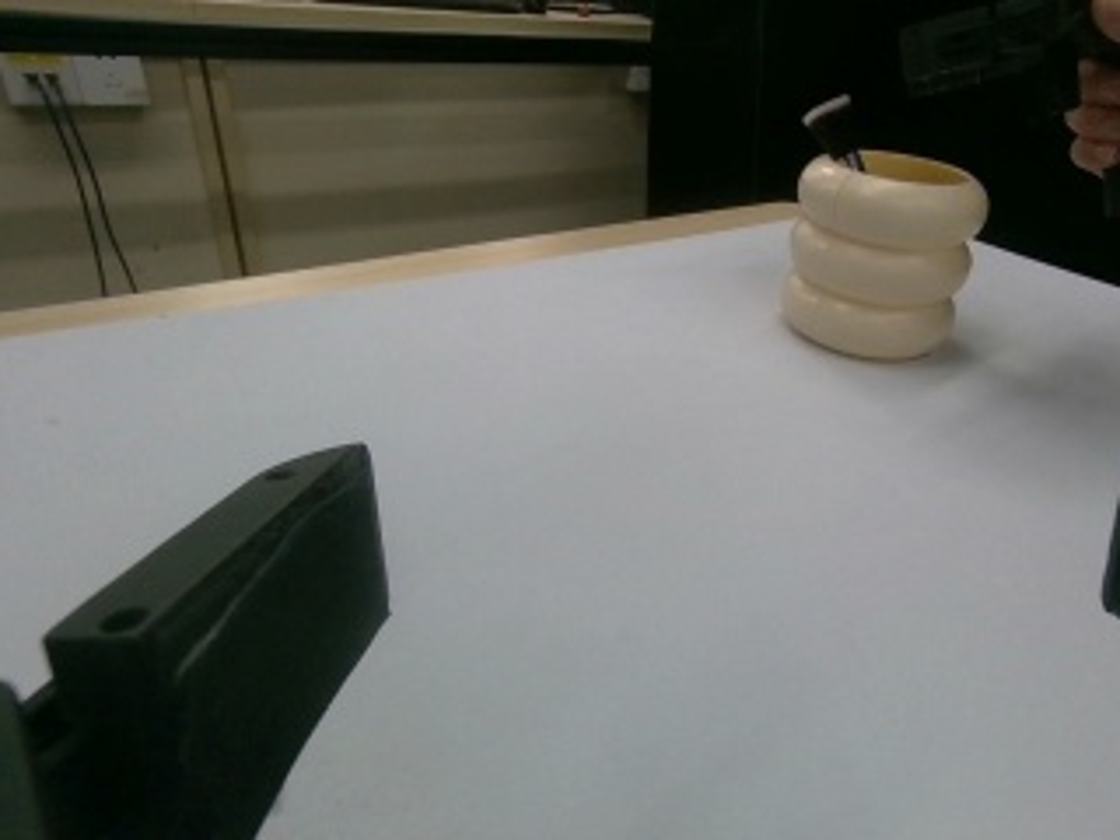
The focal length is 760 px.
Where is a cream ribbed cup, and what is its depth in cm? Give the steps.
Position in the image: (887, 225)
Edge pixels: (793, 241), (969, 270)
Span in pixels = sqrt((969 - 793)^2 + (270 - 241)^2) = 178 px
True span ≈ 9.6 cm
Depth = focal length * true span / span in pixels = 760 * 9.6 / 178 = 41.0 cm
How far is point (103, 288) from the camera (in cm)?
128.8
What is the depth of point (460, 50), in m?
1.149
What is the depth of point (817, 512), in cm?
29.9
